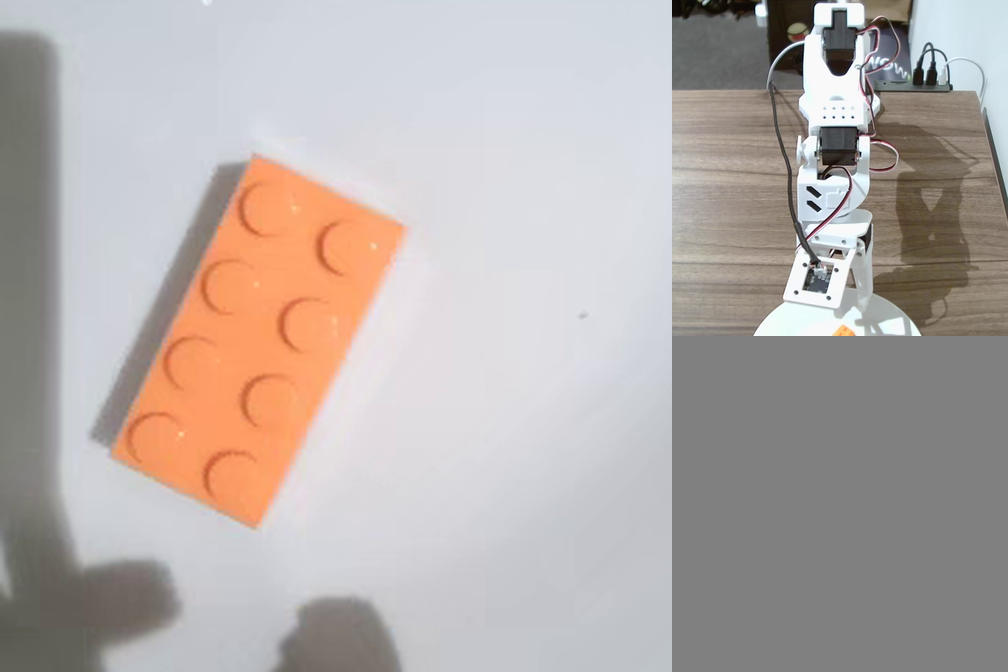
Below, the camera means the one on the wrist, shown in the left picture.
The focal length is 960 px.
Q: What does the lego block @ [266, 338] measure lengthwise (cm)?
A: 3.7 centimetres
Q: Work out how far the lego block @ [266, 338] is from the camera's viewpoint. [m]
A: 0.107 metres
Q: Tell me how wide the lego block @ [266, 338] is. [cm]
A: 1.9 centimetres
